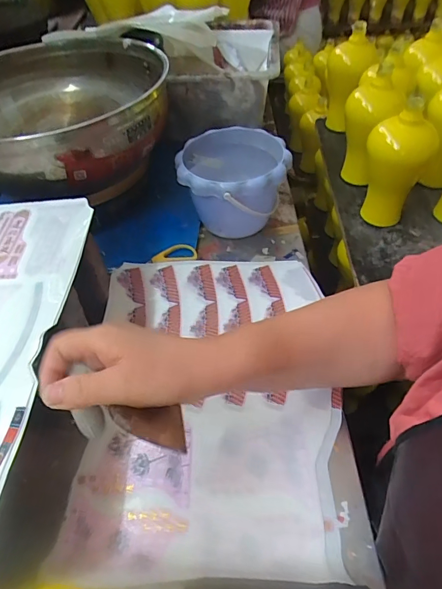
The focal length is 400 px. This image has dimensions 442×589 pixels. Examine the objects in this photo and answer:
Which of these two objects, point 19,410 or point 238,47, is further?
point 238,47

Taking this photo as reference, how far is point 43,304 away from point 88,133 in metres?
0.22

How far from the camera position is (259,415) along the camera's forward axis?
422 millimetres

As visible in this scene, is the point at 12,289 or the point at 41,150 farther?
the point at 41,150

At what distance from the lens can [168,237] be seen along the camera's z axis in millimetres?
635

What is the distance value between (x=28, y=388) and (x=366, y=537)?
0.31m

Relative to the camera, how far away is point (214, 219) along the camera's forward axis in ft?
1.92

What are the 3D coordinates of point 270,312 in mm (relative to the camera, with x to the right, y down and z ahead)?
(64, 23, 517)

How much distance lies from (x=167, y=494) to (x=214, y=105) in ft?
2.15

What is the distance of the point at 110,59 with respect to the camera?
0.67 metres

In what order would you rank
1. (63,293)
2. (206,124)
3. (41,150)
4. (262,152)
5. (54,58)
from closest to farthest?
(63,293) < (41,150) < (262,152) < (54,58) < (206,124)

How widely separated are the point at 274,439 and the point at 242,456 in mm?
37

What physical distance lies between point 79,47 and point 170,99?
0.557 feet

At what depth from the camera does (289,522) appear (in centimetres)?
35.8

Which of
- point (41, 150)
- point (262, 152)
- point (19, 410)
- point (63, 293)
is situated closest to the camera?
point (19, 410)

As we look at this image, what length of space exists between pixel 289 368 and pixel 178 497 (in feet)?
0.55

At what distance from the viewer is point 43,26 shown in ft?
3.53

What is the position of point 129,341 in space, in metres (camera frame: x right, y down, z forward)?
(-0.066, 0.034, 0.291)

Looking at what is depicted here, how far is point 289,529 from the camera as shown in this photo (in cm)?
35.4

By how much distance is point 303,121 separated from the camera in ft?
4.09

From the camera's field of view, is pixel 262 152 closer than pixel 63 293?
No

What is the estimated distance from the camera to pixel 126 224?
0.64m

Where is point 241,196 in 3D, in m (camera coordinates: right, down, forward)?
(0.026, -0.127, 0.522)
